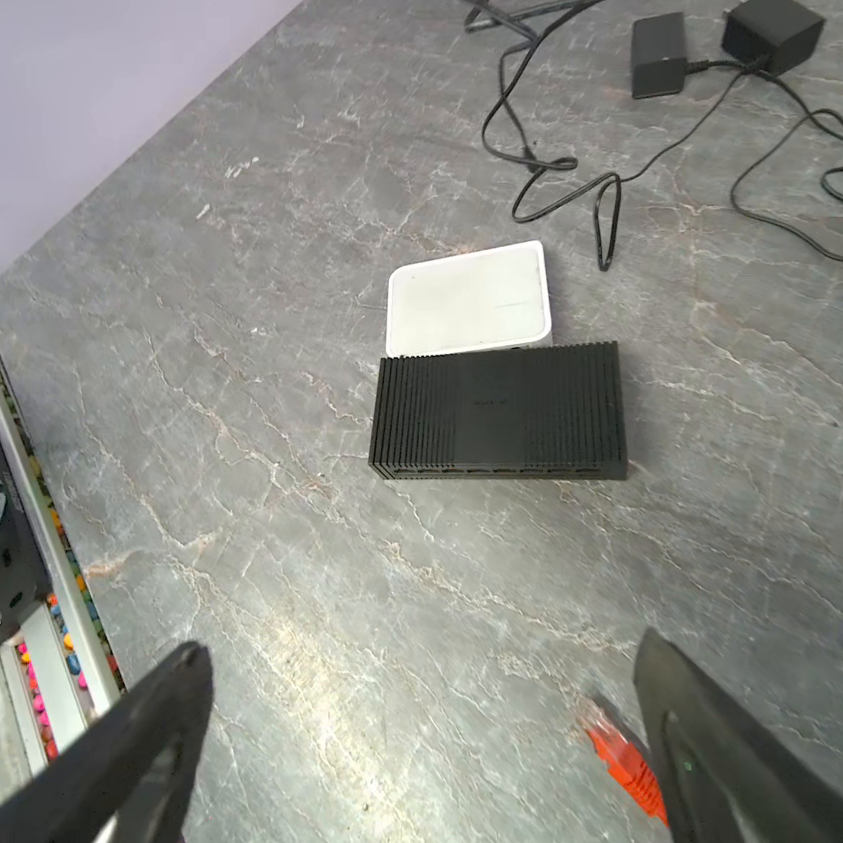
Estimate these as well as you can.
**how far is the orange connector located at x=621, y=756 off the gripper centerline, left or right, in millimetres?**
86 millimetres to the right or so.

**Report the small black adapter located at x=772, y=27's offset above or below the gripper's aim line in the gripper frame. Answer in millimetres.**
You'd move 143 millimetres up.

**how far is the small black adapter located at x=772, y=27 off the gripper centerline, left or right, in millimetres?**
237 millimetres to the right or so.

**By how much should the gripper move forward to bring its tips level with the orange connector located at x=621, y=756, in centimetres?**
5.8 centimetres along the approach axis.

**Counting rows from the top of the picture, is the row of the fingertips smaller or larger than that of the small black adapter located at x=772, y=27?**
The row number is larger for the fingertips.

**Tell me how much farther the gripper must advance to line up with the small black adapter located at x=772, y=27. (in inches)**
That'd be 13.0 inches.

